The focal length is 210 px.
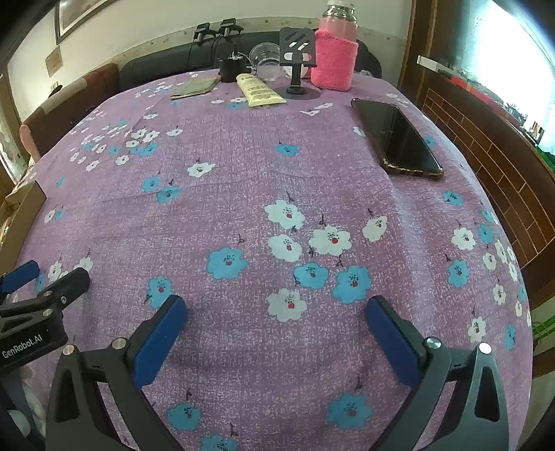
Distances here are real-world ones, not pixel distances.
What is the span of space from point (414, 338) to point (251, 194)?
0.139 metres

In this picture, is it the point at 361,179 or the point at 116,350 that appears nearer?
the point at 116,350

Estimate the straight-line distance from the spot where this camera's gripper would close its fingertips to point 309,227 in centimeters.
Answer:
4.8

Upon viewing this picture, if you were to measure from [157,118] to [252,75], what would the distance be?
18.1cm

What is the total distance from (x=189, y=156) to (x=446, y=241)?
24.5 centimetres

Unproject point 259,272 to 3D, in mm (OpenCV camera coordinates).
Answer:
(-10, 22, 123)

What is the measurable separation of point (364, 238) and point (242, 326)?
0.094 meters

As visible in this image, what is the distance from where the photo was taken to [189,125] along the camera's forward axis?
234 mm

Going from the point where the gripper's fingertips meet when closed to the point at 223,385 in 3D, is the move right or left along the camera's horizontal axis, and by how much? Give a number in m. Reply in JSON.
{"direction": "left", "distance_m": 0.028}

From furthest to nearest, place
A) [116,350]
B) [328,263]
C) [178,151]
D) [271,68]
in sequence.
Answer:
[271,68] > [178,151] > [328,263] > [116,350]

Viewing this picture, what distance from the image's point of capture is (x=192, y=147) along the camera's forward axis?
0.203m

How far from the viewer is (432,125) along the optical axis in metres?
0.237

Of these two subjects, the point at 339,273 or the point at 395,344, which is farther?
the point at 339,273

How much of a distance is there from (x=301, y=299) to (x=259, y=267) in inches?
1.22

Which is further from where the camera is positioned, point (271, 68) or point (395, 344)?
point (271, 68)

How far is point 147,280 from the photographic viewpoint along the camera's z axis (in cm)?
12.0

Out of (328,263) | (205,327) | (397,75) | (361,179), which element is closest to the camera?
(205,327)

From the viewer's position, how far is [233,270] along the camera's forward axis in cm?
12.4

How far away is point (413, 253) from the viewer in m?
0.123

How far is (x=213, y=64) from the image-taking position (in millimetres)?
981

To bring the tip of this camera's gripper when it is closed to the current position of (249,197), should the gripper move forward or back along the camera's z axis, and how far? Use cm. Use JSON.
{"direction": "forward", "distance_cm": 2.8}

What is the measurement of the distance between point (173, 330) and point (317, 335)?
73 mm

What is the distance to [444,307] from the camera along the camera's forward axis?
100 mm

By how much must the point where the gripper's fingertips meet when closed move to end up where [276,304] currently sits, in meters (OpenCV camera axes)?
(-0.001, 0.002, -0.017)

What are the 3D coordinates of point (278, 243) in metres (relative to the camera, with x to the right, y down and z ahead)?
(0.001, 0.005, 0.134)

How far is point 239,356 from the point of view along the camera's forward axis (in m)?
0.096

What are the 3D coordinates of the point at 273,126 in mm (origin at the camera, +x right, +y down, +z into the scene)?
(-4, -122, 219)
